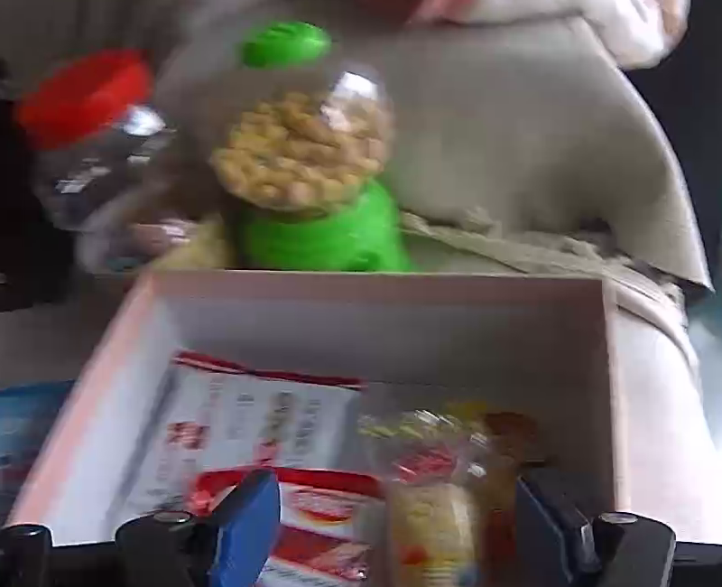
the depth at the pink box at (x=606, y=349) (cm)? 21.9 cm.
Tell me how far into the scene the point at (x=113, y=120) sits, measured from the camera. I need it in cm. 27.4 cm.
How far back is the point at (x=25, y=156) relative to the point at (x=680, y=514), as seen by the camera (cm)? 11.8 cm.
